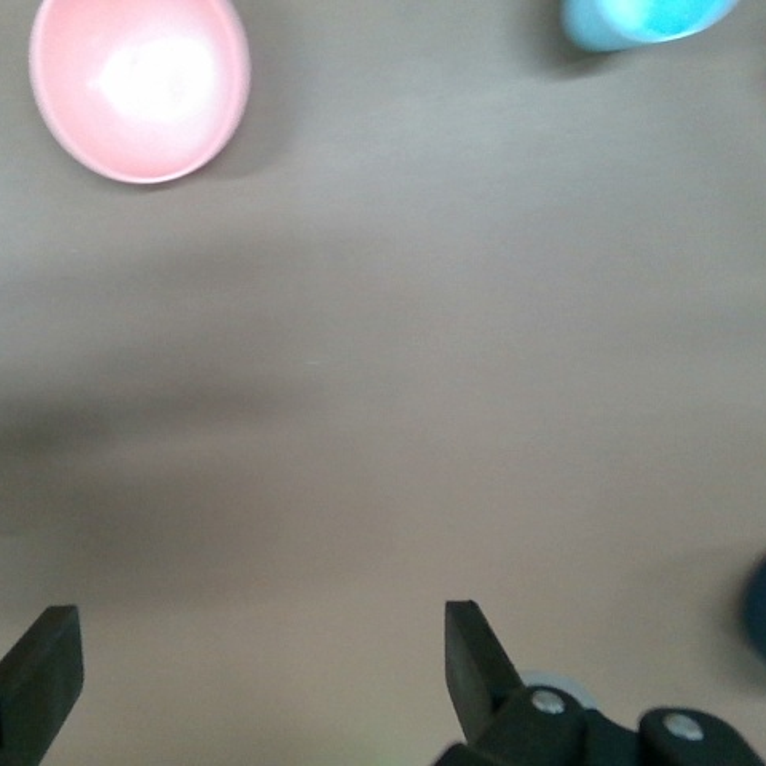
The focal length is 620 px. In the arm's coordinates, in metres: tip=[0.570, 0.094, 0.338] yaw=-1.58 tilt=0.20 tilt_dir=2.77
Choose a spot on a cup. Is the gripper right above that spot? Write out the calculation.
Cup: pixel (599, 24)
Going straight down, the gripper lands at: (318, 332)
Error right in the image ≈ 0.176 m
Error up in the image ≈ 0.204 m
Image right, in the arm's axes = (cos(yaw), sin(yaw)) = (cos(-1.58), sin(-1.58)) = (-0.009, -1.000)
Image up, in the arm's axes = (-sin(yaw), cos(yaw)) = (1.000, -0.009)
Move = error right × image right + error up × image up = 0.176 × (-0.009, -1.000) + 0.204 × (1.000, -0.009) = (0.202, -0.178) m
Goal = tip + move = (0.570, 0.094) + (0.202, -0.178) = (0.772, -0.084) m
Length of the move = √(0.202² + (-0.178)²) = 0.269 m
Lined up (within 0.02 m)? 0.269 ≥ 0.02, so no
